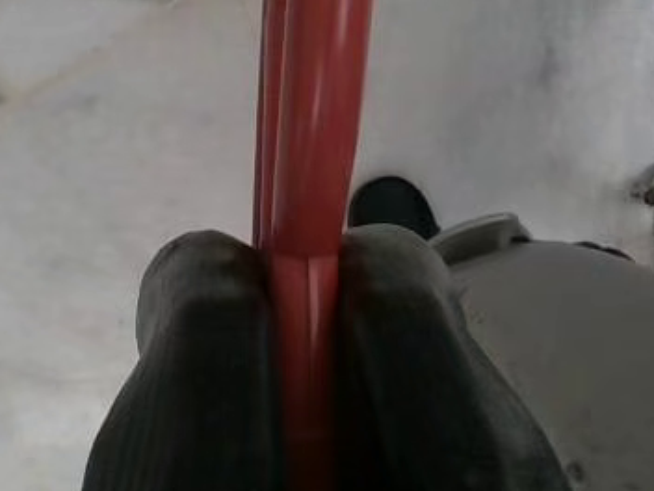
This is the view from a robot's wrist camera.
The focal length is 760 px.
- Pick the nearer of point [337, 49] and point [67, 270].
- point [337, 49]
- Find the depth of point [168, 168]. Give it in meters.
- roughly 0.631 meters
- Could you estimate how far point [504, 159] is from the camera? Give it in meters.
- roughly 0.641 meters
